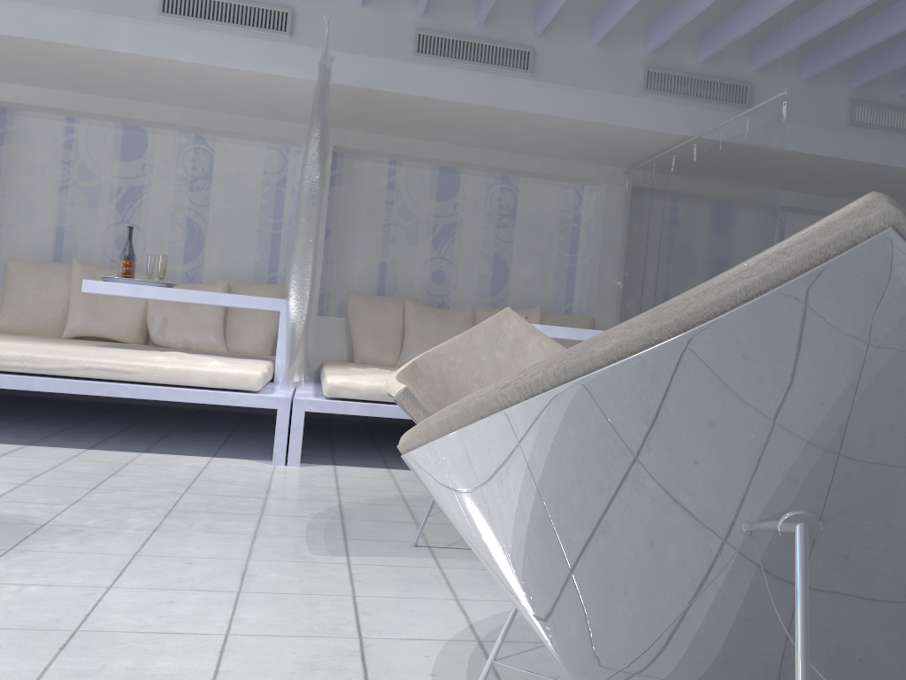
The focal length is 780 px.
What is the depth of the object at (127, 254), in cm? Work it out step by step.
Edges: (131, 225), (125, 277)
Real size ~ 28.4 cm
Apparent size = sqrt((131 - 125)**2 + (277 - 225)**2) = 52 px
Distance from the camera = focal length * real size / apparent size = 780 * 28.4 / 52 = 426.0 cm
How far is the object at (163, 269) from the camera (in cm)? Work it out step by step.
Edges: (162, 254), (161, 281)
Real size ~ 14.7 cm
Apparent size = sqrt((162 - 161)**2 + (281 - 254)**2) = 27 px
Distance from the camera = focal length * real size / apparent size = 780 * 14.7 / 27 = 424.7 cm
